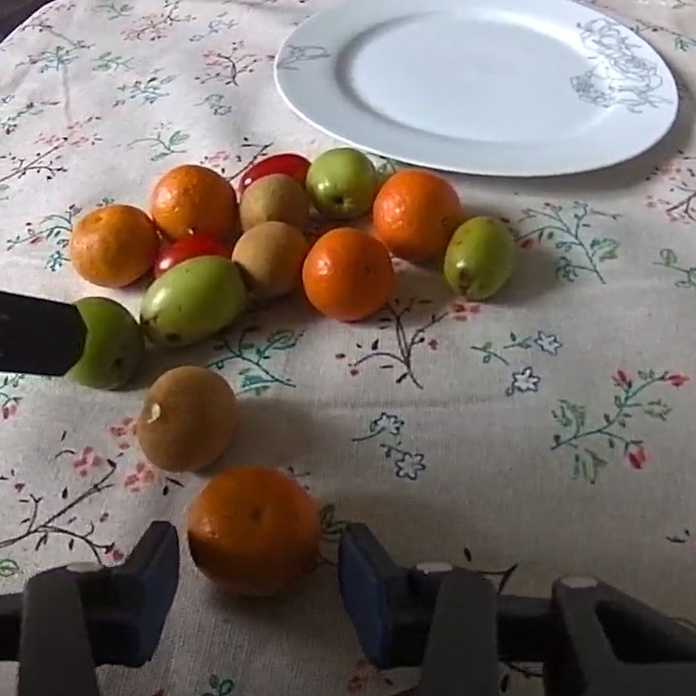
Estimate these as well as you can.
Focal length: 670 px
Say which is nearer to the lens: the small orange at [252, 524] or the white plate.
The small orange.
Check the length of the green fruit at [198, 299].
3.6 centimetres.
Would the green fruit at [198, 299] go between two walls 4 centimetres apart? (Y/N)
Y.
